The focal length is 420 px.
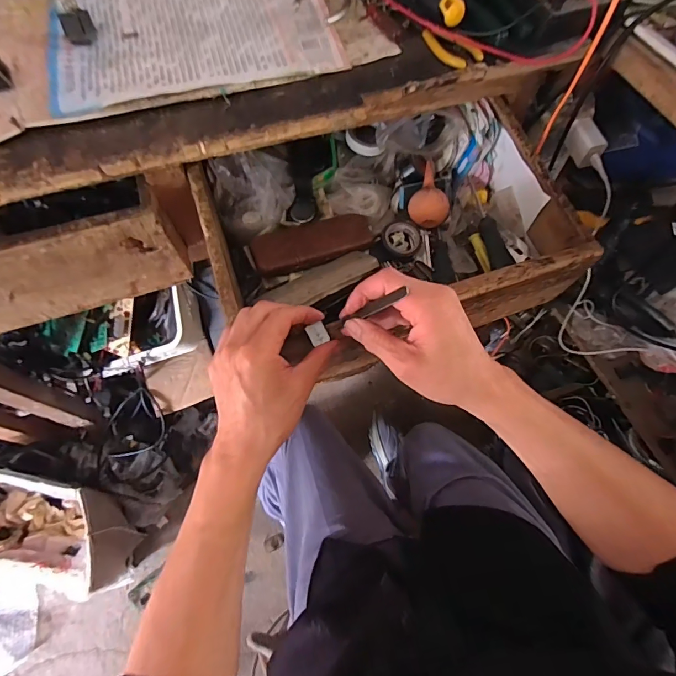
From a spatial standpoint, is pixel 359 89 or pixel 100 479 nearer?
pixel 359 89

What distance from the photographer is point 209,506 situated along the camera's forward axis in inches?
12.90

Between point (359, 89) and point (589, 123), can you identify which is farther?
point (589, 123)

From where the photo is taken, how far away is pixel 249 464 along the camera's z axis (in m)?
0.335

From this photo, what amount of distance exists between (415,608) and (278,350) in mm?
254

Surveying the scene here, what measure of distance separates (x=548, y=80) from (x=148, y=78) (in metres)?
0.476

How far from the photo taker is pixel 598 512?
1.046 ft

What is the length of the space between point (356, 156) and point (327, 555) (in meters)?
0.507

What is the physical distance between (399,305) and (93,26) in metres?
0.423

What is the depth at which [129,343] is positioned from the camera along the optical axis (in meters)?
0.850

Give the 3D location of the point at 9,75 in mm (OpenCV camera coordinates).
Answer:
(-310, -249, 401)

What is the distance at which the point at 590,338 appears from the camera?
0.688 meters

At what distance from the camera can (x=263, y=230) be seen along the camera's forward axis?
51.3 centimetres

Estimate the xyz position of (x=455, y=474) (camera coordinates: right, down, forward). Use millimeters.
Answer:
(158, 181, 560)

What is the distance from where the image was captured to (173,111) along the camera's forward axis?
382mm

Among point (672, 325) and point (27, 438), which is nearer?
point (672, 325)

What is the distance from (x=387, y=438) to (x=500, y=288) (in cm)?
63.2

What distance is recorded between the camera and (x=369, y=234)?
0.515 metres

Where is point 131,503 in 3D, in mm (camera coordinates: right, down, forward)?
(-450, 362, 963)

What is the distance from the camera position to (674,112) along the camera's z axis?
403mm

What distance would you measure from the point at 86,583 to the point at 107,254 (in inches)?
27.43

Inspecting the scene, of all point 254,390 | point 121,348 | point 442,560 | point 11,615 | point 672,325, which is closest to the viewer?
point 254,390

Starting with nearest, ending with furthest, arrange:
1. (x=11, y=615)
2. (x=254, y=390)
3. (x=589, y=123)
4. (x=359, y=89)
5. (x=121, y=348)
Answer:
(x=254, y=390), (x=359, y=89), (x=589, y=123), (x=121, y=348), (x=11, y=615)
